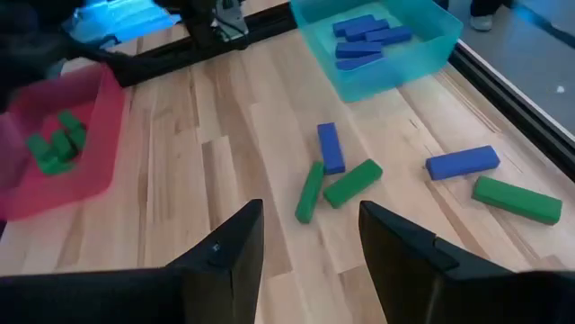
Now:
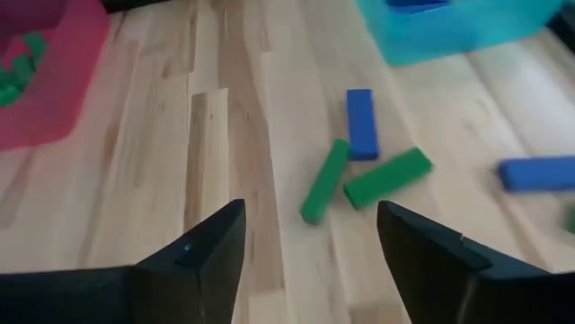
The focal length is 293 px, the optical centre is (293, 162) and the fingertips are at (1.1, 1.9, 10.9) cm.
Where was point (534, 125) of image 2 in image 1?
[446, 131]
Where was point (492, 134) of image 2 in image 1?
[420, 142]
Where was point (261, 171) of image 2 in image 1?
[263, 191]
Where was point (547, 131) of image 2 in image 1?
[456, 135]
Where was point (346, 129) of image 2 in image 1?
[320, 152]
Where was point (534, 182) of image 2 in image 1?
[450, 171]
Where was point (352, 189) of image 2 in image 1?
[329, 194]
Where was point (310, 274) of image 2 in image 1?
[308, 257]
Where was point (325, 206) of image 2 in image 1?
[312, 209]
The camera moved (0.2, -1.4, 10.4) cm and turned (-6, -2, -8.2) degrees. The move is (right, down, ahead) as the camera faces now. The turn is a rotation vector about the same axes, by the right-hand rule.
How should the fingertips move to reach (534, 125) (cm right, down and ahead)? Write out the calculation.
Match in image 1: (446, 131)
Lens distortion: small
Without the rotation = (446, 131) rotated by (6, 2, 8.2) degrees = (467, 123)
Disparity in x = 467 - 534 = -67 px
Pixels from centre = 467 - 293 = 174 px
Depth = (focal length * move right - pixels from centre * move ahead) / disparity = (293 * 0.2 - 174 * 10.4) / (-67) = (58.6 - 1809.6) / (-67) = -1751 / (-67) = 26.1 cm
Right of the camera ~ 21.7 cm
Down from the camera ~ -3.3 cm
Offset = (right, down, depth) - fingertips = (21.7, -3.3, 26.1) - (1.1, 1.9, 10.9) = (20.6, -5.2, 15.2) cm
If I closed now, would that point be between the fingertips? no
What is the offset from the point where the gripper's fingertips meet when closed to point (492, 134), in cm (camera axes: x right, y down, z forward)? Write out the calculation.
Match in image 1: (420, 142)
Lens distortion: small
Without the rotation = (420, 142) rotated by (6, 2, 8.2) degrees = (437, 130)
Disparity in x = 437 - 492 = -55 px
Pixels from centre = 437 - 293 = 144 px
Depth = (focal length * move right - pixels from centre * move ahead) / disparity = (293 * 0.2 - 144 * 10.4) / (-55) = (58.6 - 1497.6) / (-55) = -1439 / (-55) = 26.2 cm
Right of the camera ~ 18.1 cm
Down from the camera ~ -2.5 cm
Offset = (right, down, depth) - fingertips = (18.1, -2.5, 26.2) - (1.1, 1.9, 10.9) = (17.0, -4.4, 15.3) cm
If I closed now, would that point be between the fingertips? no
